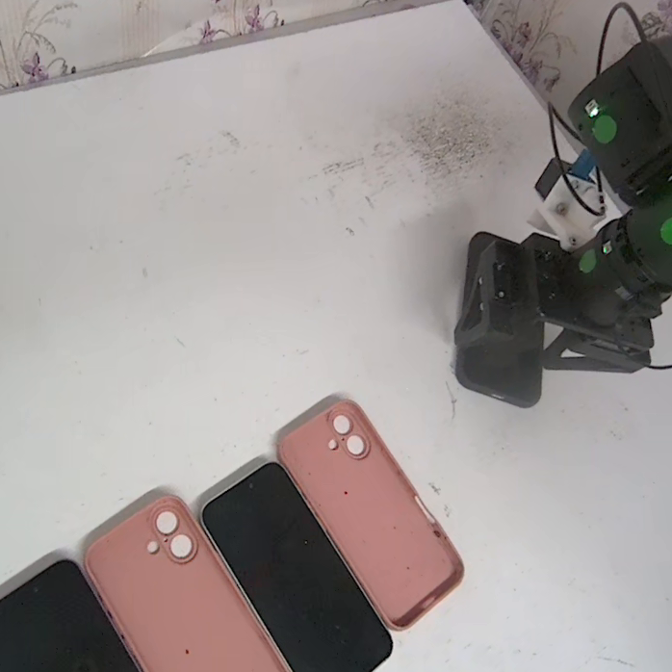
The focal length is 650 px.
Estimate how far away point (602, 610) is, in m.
0.490
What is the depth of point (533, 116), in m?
0.693
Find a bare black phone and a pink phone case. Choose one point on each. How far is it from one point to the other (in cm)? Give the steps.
Bare black phone: at (287, 566), depth ≈ 44.0 cm
Pink phone case: at (171, 599), depth ≈ 41.9 cm
Difference across the image ≈ 7.7 cm
Depth difference = 44.0 - 41.9 = 2.1 cm
Total distance = √(difference across the image² + depth difference²) = √(7.7² + 2.1²) = 8.0 cm
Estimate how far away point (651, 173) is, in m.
0.393
